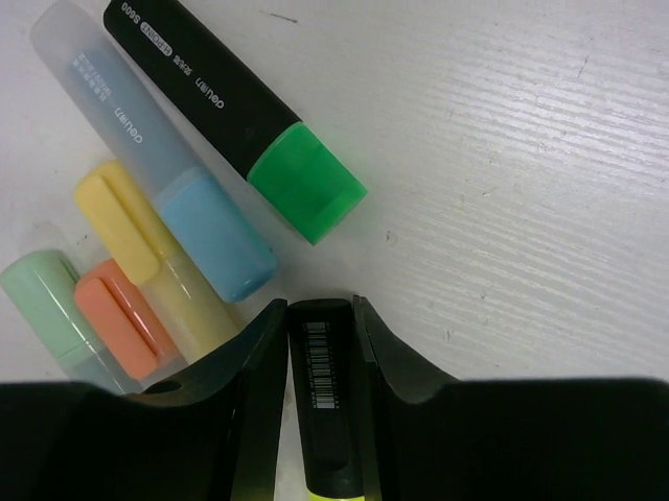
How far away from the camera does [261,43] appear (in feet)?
0.456

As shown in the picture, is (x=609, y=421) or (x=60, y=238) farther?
(x=60, y=238)

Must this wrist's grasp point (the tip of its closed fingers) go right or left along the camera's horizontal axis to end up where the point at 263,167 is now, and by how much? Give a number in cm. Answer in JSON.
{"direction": "left", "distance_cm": 1.8}

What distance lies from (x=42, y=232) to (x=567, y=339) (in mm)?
206

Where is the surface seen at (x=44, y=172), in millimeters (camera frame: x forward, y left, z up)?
(161, 115, 32)

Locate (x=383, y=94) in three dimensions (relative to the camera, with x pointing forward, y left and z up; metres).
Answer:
(0.136, -0.015, 0.053)

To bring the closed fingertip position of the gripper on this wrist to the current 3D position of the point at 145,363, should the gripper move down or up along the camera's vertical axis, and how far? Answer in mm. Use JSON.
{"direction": "down", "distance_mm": 22}

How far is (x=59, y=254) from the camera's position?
167 millimetres

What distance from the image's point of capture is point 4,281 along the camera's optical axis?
6.16 inches

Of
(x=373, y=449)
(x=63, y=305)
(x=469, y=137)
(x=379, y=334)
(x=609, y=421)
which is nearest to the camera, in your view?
(x=609, y=421)

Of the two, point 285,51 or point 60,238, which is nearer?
point 285,51

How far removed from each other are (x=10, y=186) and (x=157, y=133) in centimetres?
7.8

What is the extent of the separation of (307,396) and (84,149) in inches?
4.91

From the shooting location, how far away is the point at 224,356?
0.300ft

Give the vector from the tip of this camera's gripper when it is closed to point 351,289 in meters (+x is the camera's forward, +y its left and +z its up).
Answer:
(0.002, -0.011, 0.006)

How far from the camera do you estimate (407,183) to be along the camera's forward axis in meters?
0.141

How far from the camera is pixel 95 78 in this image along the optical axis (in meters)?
0.137

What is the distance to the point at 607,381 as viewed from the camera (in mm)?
33

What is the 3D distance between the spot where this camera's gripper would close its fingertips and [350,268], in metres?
0.017

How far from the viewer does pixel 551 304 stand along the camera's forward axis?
14.1 centimetres

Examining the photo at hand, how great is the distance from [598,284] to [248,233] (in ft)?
0.390

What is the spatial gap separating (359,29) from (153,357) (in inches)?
5.37

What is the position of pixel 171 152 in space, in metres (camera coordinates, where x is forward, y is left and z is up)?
(0.138, 0.055, 0.034)

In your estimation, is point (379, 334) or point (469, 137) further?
point (469, 137)

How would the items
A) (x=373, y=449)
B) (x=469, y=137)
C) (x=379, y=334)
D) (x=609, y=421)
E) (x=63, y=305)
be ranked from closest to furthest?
(x=609, y=421) → (x=373, y=449) → (x=379, y=334) → (x=469, y=137) → (x=63, y=305)

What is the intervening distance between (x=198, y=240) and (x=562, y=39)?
13.2cm

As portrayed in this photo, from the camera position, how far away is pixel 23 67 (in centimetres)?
15.4
